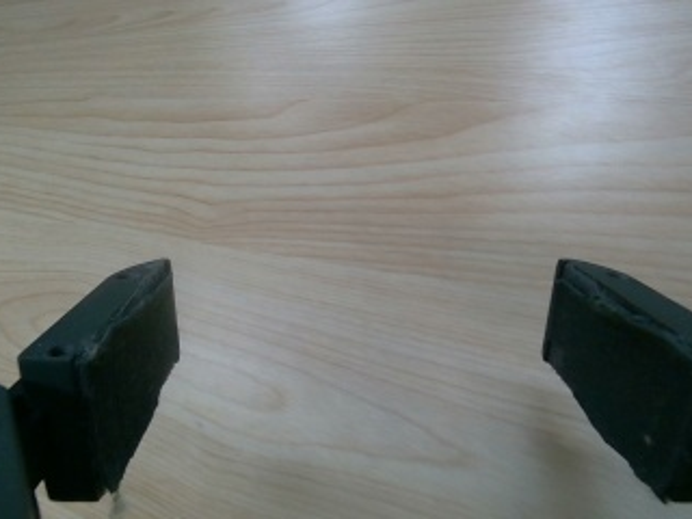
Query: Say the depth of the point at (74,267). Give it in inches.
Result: around 7.0 inches
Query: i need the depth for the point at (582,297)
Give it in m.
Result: around 0.082 metres
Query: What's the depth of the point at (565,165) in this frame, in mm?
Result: around 159 millimetres
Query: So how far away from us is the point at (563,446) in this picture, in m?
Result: around 0.109 metres
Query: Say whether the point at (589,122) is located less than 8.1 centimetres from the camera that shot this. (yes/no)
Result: no
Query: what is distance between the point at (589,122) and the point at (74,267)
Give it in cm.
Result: around 19.8 centimetres
